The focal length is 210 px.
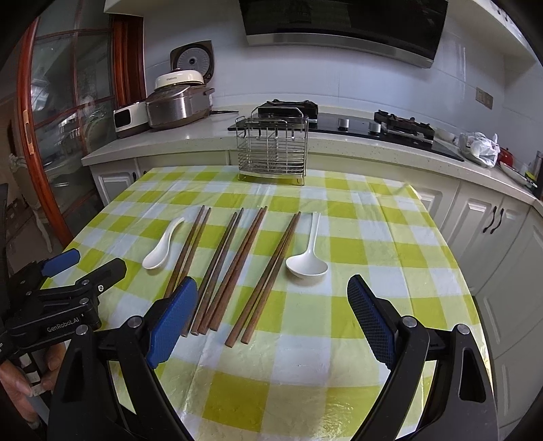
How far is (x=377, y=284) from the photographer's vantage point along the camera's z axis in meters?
0.252

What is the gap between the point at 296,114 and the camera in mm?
651

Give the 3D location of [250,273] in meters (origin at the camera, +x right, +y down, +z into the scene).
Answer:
(-0.029, 0.067, 0.277)

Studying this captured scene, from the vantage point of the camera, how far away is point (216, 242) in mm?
326

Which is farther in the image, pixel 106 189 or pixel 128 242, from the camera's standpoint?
pixel 106 189

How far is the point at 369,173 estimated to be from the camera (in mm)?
520

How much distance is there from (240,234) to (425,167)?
0.514 meters

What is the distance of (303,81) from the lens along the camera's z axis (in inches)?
33.96

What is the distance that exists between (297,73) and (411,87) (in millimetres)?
615

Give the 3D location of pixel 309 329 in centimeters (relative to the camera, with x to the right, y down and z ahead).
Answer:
(4.0, 11.7, 21.0)

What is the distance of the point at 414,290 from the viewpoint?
0.775 ft

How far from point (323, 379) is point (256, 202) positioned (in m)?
0.336

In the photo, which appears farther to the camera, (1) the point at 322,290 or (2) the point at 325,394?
(1) the point at 322,290

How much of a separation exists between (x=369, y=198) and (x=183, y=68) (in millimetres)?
1113

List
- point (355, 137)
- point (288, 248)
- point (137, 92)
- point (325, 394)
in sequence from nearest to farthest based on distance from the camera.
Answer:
point (325, 394), point (288, 248), point (355, 137), point (137, 92)

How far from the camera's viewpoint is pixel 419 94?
741mm

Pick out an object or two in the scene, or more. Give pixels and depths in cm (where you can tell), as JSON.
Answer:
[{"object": "stove", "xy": [400, 122], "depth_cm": 57.8}, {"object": "short white spoon", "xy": [162, 249], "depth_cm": 29.8}, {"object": "long-handled white ladle spoon", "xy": [310, 256], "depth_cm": 29.1}, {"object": "plastic bag", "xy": [480, 148]}, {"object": "wire utensil rack", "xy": [273, 153]}, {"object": "rice cooker", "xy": [180, 102], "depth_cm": 68.4}]

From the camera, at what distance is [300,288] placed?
256mm
